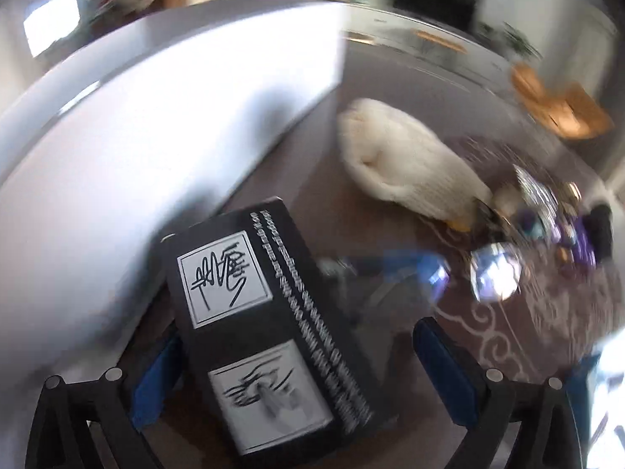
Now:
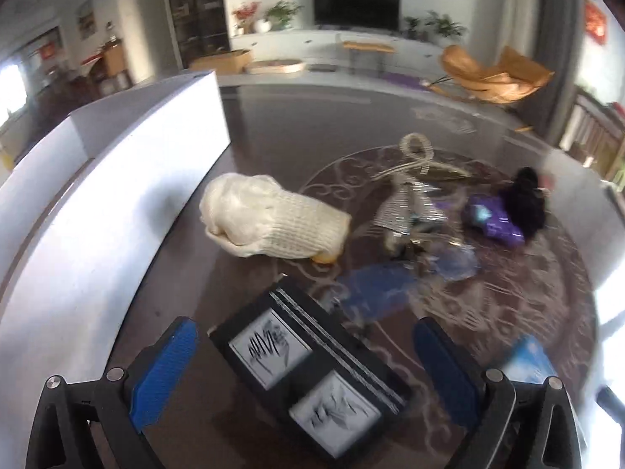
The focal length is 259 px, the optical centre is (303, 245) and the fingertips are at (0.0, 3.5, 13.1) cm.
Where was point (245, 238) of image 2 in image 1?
[399, 177]
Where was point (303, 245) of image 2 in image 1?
[448, 205]
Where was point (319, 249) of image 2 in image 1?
[461, 213]
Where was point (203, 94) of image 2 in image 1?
[324, 18]
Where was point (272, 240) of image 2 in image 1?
[421, 189]
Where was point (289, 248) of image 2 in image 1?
[433, 203]
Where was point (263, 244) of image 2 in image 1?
[410, 191]
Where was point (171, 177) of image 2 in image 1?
[283, 90]
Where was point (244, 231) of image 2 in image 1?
[402, 167]
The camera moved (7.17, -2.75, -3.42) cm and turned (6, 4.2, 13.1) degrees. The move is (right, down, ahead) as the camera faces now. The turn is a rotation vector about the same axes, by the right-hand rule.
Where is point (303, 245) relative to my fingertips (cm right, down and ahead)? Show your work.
Match in image 1: (448, 205)
Lens distortion: too large to triangulate
Estimated depth: about 17.2 cm
Right of the camera = (x - centre x) * depth / focal length = (303 - 303) * 17.2 / 259 = 0.0 cm
Down from the camera = (y - centre y) * depth / focal length = (245 - 245) * 17.2 / 259 = 0.0 cm
From the fingertips = (right, down, depth) - fingertips = (0.0, 0.0, 17.2) - (0.0, 3.5, 13.1) = (0.0, -3.5, 4.1) cm
Is that point where the fingertips would close? no
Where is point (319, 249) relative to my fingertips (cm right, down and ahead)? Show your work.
Match in image 1: (461, 213)
Lens distortion: too large to triangulate
Estimated depth: about 17.4 cm
Right of the camera = (x - centre x) * depth / focal length = (319 - 303) * 17.4 / 259 = 1.1 cm
Down from the camera = (y - centre y) * depth / focal length = (249 - 245) * 17.4 / 259 = 0.3 cm
From the fingertips = (right, down, depth) - fingertips = (1.1, 0.3, 17.4) - (0.0, 3.5, 13.1) = (1.1, -3.2, 4.3) cm
Is that point where the fingertips would close? no
